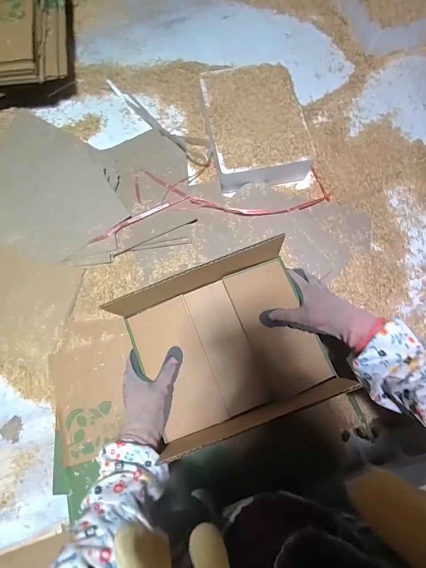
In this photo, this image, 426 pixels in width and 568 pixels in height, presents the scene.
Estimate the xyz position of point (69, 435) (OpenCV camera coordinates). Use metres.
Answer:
(-0.229, 0.242, 0.524)

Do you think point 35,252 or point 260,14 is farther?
point 260,14

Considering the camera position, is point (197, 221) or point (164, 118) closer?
point (197, 221)

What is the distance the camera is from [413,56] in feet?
2.550

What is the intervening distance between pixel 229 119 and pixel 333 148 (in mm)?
237

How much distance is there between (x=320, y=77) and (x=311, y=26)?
161 mm

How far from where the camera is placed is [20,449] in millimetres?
553

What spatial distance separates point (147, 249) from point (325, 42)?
2.174 feet

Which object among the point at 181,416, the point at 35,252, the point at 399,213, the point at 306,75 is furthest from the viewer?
the point at 306,75

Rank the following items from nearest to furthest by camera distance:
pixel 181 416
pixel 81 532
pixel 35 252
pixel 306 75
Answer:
pixel 81 532 < pixel 181 416 < pixel 35 252 < pixel 306 75

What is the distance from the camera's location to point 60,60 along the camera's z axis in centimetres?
65.6

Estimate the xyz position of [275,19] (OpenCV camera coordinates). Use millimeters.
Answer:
(153, -642, 800)

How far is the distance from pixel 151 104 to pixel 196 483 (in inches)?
29.35

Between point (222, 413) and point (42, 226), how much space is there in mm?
476

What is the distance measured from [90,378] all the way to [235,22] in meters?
0.877

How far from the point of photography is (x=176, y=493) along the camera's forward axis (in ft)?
1.577

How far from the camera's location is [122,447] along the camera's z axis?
38.0cm

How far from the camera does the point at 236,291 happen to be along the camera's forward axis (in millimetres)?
477

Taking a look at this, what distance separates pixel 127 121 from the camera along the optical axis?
0.719 meters

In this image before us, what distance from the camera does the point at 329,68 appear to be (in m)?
0.765

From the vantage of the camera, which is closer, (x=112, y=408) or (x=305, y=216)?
(x=112, y=408)

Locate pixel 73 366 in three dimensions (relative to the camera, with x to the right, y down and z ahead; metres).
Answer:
(-0.233, 0.137, 0.548)

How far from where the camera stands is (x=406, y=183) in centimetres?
69.0
